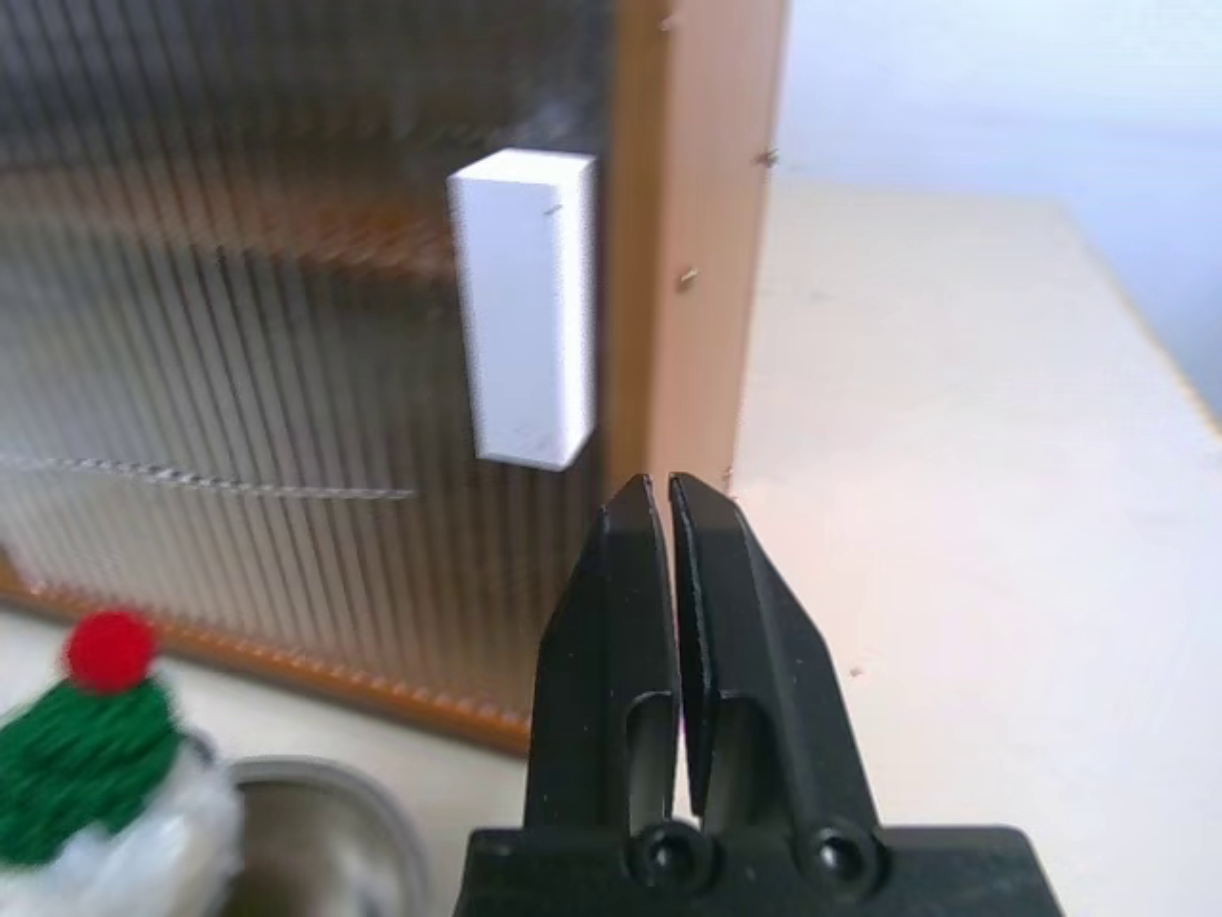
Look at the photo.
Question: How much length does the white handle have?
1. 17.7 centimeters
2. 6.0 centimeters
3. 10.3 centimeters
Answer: 2. 6.0 centimeters

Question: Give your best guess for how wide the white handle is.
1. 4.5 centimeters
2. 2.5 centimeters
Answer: 2. 2.5 centimeters

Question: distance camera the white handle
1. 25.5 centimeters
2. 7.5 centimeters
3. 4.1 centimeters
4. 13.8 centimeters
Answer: 4. 13.8 centimeters

